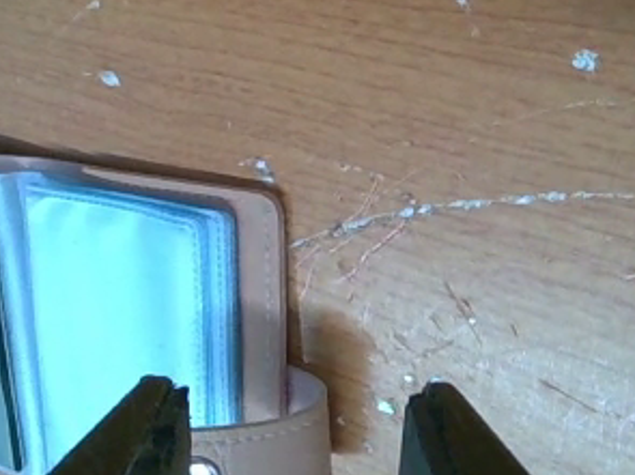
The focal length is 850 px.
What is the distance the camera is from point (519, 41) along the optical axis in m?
0.149

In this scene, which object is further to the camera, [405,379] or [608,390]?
[405,379]

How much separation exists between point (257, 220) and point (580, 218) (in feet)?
0.229

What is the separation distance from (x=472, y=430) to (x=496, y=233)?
87 millimetres

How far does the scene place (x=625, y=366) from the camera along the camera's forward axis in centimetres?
15.8

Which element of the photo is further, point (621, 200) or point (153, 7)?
point (153, 7)

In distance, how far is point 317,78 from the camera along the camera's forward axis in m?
0.172

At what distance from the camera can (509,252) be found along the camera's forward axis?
0.534 ft

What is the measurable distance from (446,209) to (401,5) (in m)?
0.041

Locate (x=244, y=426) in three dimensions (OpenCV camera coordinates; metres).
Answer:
(-0.015, 0.039, 0.180)

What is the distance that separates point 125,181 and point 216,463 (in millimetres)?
70

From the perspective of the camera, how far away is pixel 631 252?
5.93 inches

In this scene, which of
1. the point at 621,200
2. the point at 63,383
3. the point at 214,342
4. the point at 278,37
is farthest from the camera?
the point at 63,383

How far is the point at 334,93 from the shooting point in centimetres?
17.1

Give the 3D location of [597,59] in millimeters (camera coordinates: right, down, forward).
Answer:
(48, -31, 143)

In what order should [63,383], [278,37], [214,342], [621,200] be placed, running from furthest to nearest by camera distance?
[63,383], [214,342], [278,37], [621,200]

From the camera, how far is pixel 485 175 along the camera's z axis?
16.0 centimetres

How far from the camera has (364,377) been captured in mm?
190

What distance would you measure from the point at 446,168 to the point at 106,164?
0.093 m

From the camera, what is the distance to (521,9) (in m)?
0.146

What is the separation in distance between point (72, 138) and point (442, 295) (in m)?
0.106

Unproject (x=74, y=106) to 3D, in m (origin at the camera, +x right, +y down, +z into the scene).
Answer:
(-0.062, -0.034, 0.212)

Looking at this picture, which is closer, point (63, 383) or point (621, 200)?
point (621, 200)
